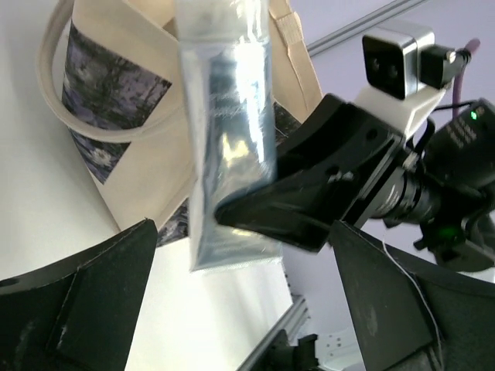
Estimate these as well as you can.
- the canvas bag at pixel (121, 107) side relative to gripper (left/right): Left.
